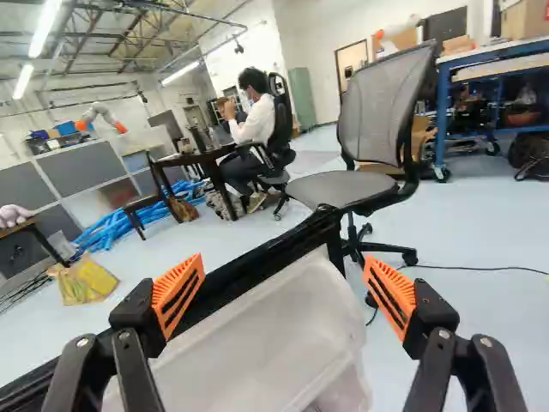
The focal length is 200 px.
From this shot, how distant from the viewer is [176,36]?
19.100ft

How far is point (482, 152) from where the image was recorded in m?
2.22

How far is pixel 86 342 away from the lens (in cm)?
9.8

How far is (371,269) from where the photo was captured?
0.554 ft

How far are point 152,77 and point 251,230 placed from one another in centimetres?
799.7

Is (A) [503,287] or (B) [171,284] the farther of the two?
(A) [503,287]

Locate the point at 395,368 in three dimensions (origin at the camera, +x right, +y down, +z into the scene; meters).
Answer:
(0.421, 0.578, 0.764)

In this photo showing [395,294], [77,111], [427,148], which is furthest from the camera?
[77,111]

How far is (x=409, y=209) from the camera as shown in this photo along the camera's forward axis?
1.64 m

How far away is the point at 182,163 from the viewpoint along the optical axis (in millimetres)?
2206

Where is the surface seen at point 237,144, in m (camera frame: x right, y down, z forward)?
(-0.423, -0.647, 1.854)

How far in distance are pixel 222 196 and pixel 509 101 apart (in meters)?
2.75

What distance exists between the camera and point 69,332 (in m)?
1.39

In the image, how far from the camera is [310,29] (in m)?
5.70

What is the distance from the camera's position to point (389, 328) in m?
0.90

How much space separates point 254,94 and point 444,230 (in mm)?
1789

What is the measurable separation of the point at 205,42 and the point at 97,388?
319.37 inches

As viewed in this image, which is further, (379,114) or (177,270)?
(379,114)

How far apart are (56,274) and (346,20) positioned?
7715 millimetres

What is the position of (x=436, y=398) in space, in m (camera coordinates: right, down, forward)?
(0.059, 0.071, 0.077)

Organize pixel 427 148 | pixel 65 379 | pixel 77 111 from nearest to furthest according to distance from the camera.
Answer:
pixel 65 379 → pixel 427 148 → pixel 77 111

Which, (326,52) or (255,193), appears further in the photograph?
(326,52)

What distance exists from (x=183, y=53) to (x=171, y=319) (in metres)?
8.41
